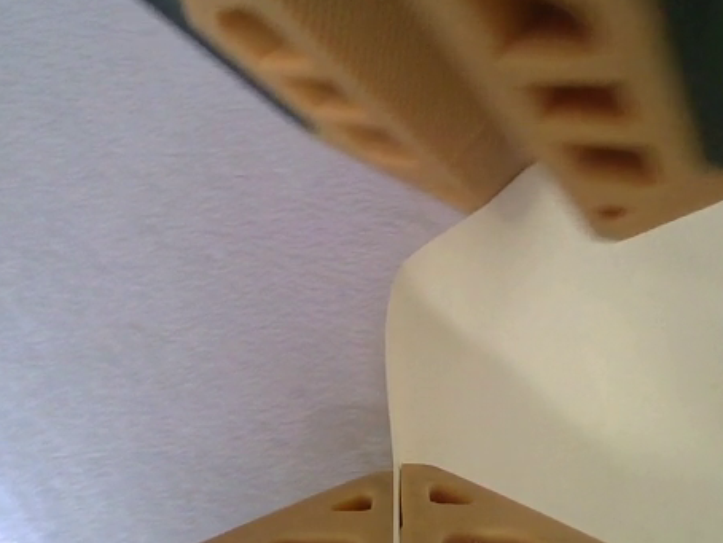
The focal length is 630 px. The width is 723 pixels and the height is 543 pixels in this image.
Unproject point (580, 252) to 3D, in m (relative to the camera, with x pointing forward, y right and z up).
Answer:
(0.130, 0.046, 0.004)

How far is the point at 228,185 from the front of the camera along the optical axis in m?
0.133

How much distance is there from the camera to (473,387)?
0.410ft

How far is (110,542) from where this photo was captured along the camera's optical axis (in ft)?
0.385

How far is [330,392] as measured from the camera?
0.409 feet

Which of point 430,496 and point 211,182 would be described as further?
point 211,182

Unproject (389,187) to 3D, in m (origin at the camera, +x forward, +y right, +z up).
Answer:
(0.134, 0.006, 0.018)

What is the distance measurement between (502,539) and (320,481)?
56mm

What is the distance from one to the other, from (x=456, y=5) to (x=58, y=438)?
110 mm

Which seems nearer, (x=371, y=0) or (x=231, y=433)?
(x=371, y=0)

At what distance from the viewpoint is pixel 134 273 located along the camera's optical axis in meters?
0.128

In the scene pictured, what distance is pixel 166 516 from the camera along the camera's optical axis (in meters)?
0.119

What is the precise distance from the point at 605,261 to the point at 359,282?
0.052 m

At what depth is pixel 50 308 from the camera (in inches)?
4.95

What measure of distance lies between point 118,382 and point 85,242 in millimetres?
29

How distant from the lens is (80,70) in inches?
5.37

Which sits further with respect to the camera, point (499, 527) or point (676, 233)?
point (676, 233)

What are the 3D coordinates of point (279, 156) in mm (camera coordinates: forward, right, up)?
(135, -17, 24)

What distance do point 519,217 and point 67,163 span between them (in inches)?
3.74

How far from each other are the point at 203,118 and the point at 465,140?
69 millimetres

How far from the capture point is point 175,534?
118 mm
